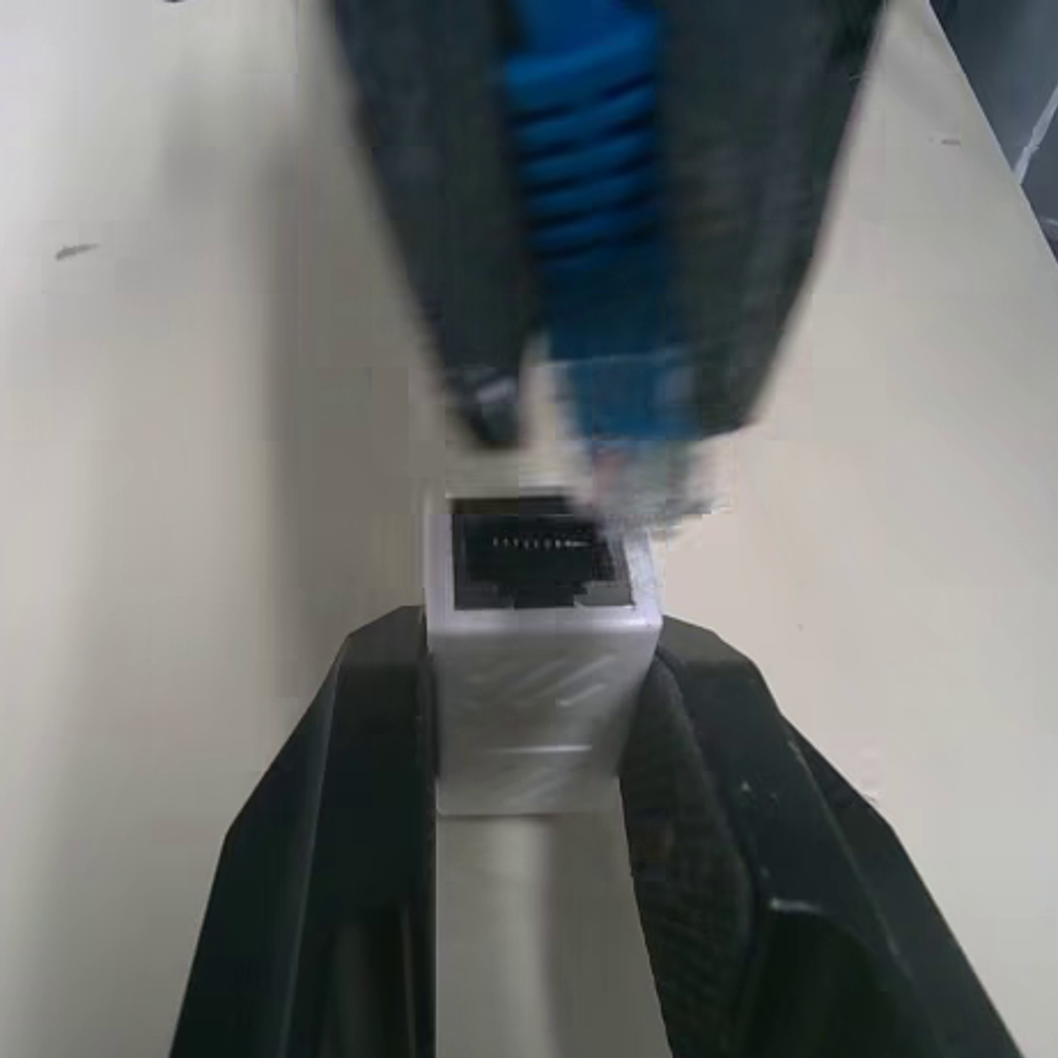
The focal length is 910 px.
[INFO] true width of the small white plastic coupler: 2.0 centimeters
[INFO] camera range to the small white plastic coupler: 8.0 centimeters
